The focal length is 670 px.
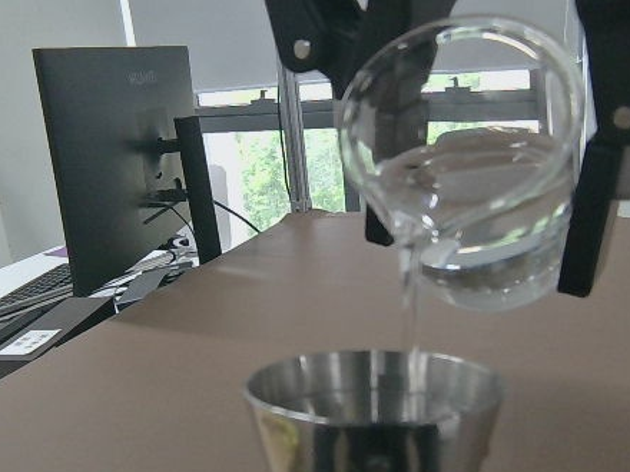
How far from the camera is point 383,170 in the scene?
0.487ft

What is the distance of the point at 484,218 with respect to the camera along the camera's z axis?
140 mm

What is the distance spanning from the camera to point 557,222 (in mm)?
146

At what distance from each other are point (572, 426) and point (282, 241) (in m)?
0.71

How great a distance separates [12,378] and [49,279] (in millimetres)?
657

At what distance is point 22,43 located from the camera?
2346mm

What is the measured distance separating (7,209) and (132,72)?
1.47m

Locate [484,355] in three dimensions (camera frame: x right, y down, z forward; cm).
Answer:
(17.5, 12.3, 68.1)

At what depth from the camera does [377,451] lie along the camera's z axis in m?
0.12

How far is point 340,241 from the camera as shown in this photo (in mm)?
1143

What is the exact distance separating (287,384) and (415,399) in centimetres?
3.6

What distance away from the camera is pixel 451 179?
14.2cm

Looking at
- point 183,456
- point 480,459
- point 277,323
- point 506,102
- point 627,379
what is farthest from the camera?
point 277,323

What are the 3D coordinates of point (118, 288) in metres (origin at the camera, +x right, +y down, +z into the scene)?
(-0.349, 0.093, 1.179)

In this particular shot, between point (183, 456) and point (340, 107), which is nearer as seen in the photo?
point (340, 107)

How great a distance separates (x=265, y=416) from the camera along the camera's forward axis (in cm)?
10.8

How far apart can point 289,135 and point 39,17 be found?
154.4 centimetres

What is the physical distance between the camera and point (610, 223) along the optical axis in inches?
6.05

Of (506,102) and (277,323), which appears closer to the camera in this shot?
(506,102)

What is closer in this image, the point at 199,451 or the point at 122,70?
the point at 199,451

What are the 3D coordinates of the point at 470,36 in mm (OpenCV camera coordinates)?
(32, -41, 139)

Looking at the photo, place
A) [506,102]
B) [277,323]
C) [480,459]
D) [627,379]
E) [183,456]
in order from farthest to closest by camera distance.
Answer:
[277,323], [627,379], [183,456], [506,102], [480,459]

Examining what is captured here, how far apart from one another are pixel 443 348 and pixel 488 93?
590mm
